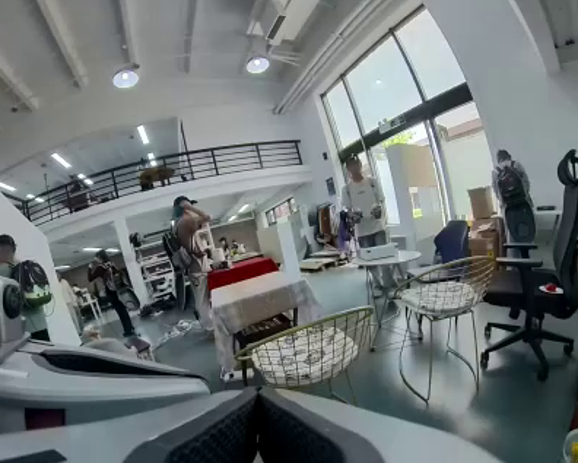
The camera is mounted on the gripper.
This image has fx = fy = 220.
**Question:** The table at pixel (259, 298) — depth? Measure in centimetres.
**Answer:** Close to 126.9 cm.

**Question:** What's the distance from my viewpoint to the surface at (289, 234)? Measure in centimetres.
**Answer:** 376.3 cm or so.

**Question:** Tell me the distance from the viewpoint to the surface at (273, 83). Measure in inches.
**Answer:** That's 247.7 in.

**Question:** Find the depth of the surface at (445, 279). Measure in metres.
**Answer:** About 1.571 m.

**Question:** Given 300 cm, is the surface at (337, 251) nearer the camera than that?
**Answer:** no

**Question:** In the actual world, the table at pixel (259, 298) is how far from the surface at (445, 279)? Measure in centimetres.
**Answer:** I'd say 146.8 cm.

